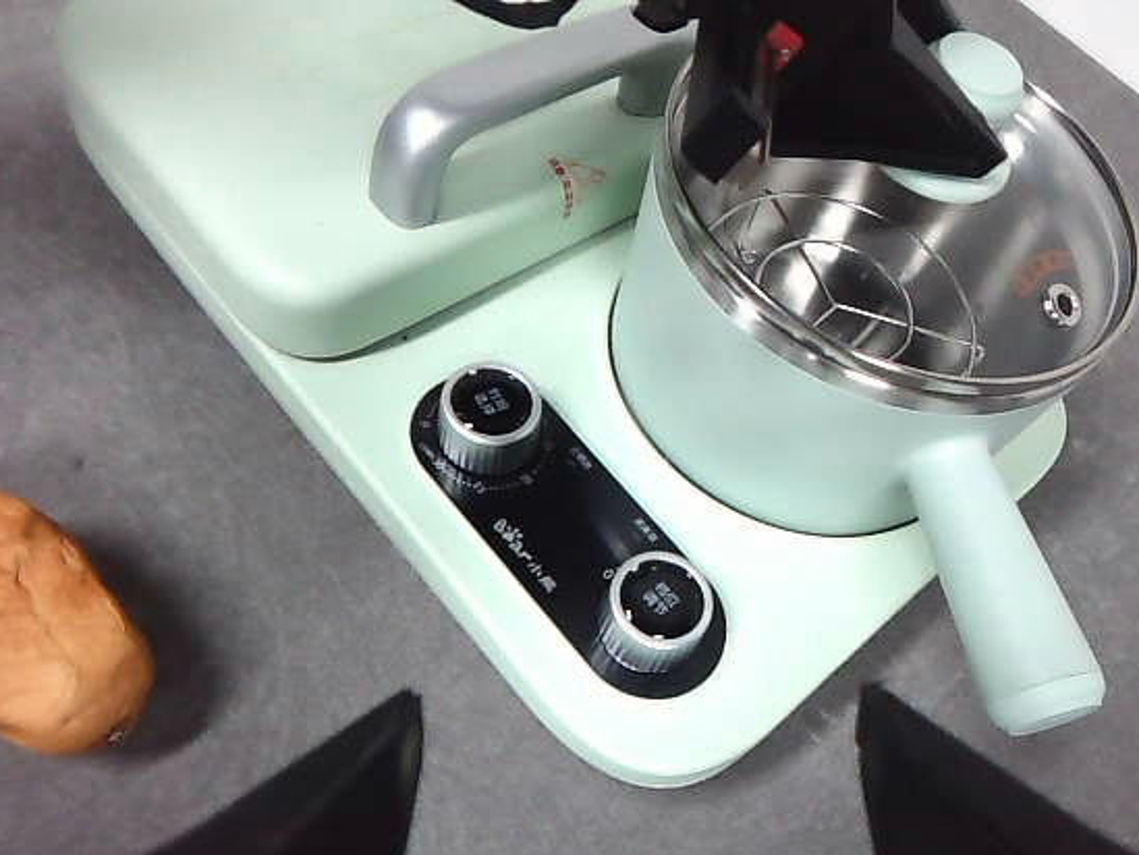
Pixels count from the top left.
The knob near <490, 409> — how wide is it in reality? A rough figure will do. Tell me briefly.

Probably around 33 mm.

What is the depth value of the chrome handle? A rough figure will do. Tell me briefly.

297 mm.

